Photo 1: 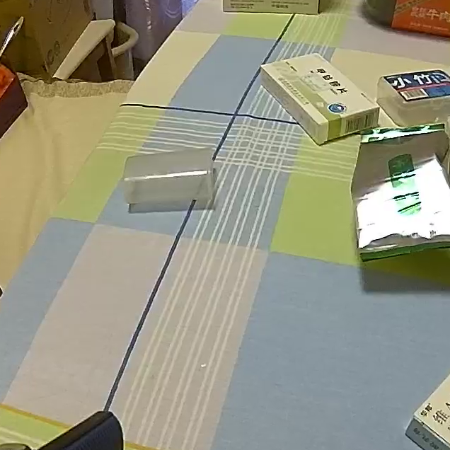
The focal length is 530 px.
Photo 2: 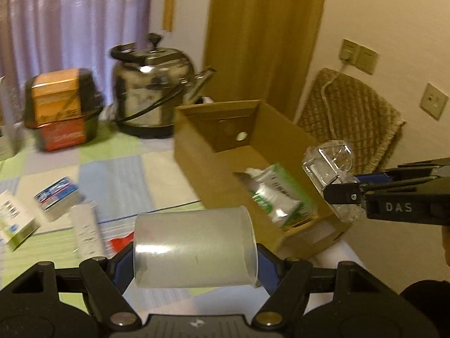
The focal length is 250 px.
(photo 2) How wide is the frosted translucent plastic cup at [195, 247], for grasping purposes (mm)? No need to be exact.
Around 44 mm across.
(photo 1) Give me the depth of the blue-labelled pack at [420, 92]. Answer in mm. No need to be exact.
Depth: 498 mm.
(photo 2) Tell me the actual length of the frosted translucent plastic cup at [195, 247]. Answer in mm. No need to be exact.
Roughly 65 mm.
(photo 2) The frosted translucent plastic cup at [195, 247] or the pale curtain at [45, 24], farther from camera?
The pale curtain, I'd say.
